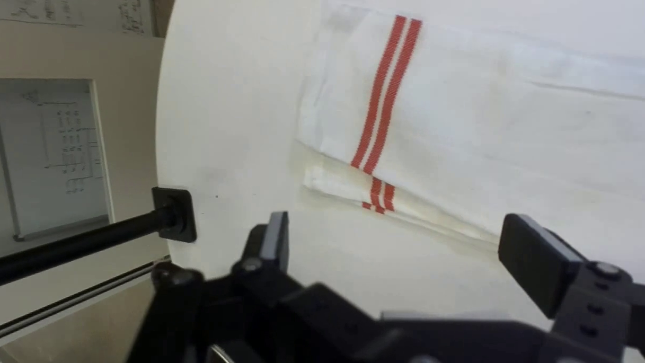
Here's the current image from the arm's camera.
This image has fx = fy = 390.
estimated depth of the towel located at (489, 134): 12.2 inches
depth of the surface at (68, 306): 47.7 inches
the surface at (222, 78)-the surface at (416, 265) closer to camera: the surface at (416, 265)
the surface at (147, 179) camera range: 52.9 inches
